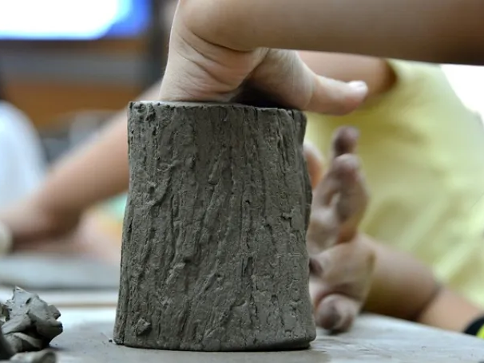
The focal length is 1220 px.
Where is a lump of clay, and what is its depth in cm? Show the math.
Location: (30, 321)
Edges: (13, 290), (45, 347)
Span in the image = √((45 - 13)² + (347 - 290)²) = 65 px
Real span ≈ 3.3 cm
Depth = focal length · real span / span in the image = 1220 · 3.3 / 65 = 61.9 cm
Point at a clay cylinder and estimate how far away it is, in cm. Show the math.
Location: (215, 229)
Edges: (215, 104), (215, 349)
Span in the image = 349 - 104 = 245 px
Real span ≈ 12.4 cm
Depth = focal length · real span / span in the image = 1220 · 12.4 / 245 = 61.7 cm
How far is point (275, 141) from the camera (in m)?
0.628
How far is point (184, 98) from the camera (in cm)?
63.3
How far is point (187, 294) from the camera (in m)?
0.615
